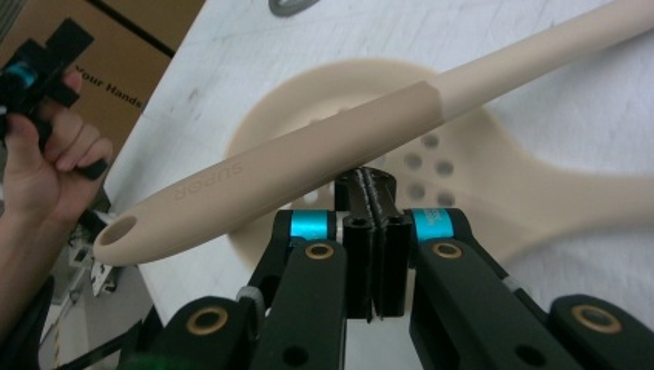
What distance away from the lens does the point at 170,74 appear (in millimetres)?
495

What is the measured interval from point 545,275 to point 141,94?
2056 millimetres

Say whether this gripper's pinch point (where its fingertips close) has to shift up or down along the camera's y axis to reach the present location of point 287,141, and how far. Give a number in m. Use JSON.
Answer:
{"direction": "up", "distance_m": 0.020}

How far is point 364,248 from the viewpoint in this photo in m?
0.075

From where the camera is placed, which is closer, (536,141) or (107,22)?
(536,141)

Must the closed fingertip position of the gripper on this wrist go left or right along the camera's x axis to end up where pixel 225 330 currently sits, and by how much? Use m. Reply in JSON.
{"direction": "left", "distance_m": 0.025}

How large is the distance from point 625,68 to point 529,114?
1.15 inches

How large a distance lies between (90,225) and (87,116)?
1617 millimetres

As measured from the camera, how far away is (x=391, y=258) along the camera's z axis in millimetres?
75

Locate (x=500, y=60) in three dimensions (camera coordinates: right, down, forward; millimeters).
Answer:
(59, -42, 113)

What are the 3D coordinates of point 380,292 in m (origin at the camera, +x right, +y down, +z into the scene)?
(0.012, 0.025, 0.077)

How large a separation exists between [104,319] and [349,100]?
2306 mm

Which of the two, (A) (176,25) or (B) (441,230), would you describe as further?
(A) (176,25)

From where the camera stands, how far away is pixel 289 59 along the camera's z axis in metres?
0.264

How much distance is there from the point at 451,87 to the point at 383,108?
3.1 cm

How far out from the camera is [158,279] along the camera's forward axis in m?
0.264

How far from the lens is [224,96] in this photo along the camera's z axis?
12.68 inches

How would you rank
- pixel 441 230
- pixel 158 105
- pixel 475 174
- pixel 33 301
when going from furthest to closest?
pixel 158 105
pixel 33 301
pixel 475 174
pixel 441 230

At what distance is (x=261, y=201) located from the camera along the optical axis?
3.83 inches

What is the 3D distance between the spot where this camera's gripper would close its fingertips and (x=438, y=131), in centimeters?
5.8

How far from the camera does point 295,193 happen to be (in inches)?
3.89

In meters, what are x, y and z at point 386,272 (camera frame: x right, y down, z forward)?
(0.013, 0.020, 0.075)

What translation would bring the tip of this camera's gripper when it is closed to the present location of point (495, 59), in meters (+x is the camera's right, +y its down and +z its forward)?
(0.049, -0.049, 0.001)

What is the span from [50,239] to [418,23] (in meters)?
0.411

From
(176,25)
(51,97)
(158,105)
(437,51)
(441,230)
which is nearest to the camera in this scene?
(441,230)

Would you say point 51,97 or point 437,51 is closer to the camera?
point 437,51

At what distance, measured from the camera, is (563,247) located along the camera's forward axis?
0.329ft
